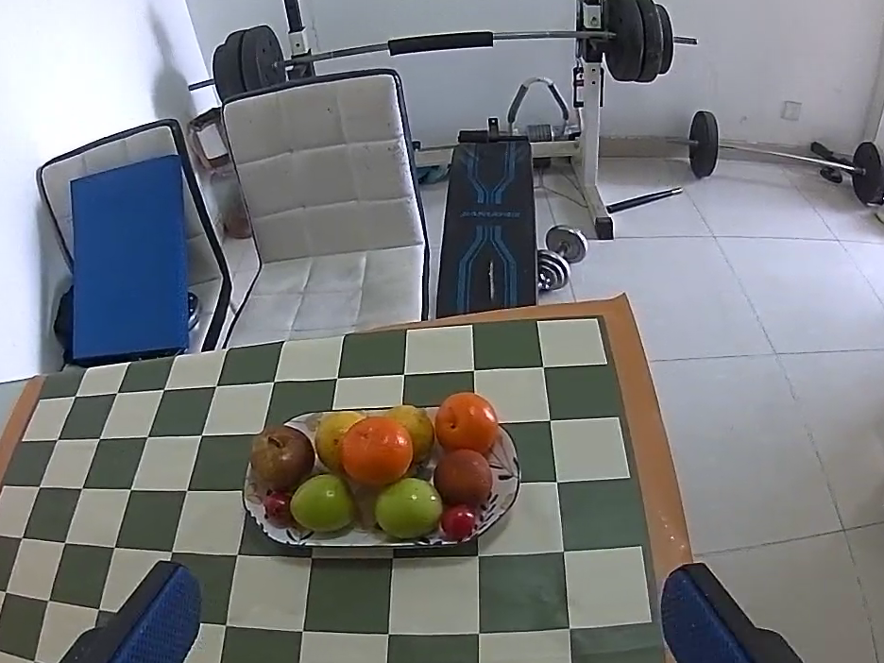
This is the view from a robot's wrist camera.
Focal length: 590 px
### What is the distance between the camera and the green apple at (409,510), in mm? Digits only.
500

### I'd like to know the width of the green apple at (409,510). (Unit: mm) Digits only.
59

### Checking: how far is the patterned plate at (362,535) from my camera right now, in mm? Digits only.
531

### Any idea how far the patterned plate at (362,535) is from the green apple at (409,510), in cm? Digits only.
6.2

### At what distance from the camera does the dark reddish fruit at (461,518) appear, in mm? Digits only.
501

